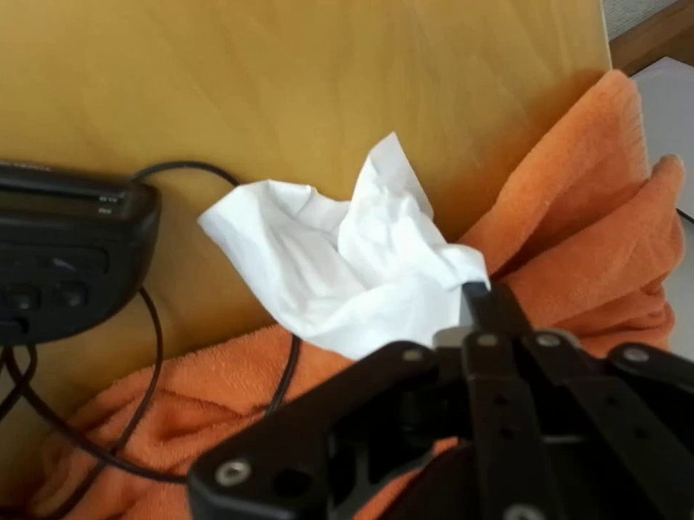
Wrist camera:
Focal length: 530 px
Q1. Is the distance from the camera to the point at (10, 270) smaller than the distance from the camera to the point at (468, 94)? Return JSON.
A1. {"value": true}

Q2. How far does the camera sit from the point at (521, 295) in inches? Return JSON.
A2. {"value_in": 11.1}

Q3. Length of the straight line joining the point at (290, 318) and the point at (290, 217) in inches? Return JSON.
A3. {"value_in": 2.0}

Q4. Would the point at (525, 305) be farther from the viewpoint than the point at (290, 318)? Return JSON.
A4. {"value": true}

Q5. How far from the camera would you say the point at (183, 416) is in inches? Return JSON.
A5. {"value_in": 10.6}

